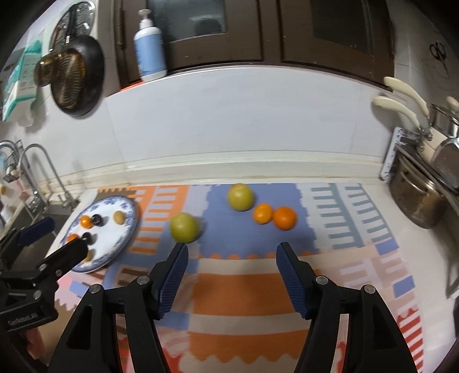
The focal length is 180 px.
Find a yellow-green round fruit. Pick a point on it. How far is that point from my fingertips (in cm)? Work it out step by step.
Where the fingertips would meet: at (233, 246), depth ≈ 12.9 cm
Yellow-green round fruit: at (184, 227), depth ≈ 25.7 cm
Forward = object depth − fingertip depth = 25.7 − 12.9 = 12.8 cm
Right of the fingertips ≈ -7.4 cm
Down from the fingertips ≈ 0.8 cm
Distance = √(forward² + right² + down²) = √(12.8² + (-7.4)² + 0.8²) = 14.8 cm
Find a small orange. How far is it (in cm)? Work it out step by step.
Position in the image: (284, 217)
Opposite edges: (272, 218), (296, 218)
Span in the image = 296 − 272 = 24 px
Real span ≈ 3.9 cm
Depth = focal length × real span ÷ span in the image = 180 × 3.9 ÷ 24 = 29.2 cm
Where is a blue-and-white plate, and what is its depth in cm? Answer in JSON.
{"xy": [112, 237], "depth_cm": 28.4}
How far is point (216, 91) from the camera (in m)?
0.300
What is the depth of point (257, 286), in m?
0.215
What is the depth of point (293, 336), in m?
0.155
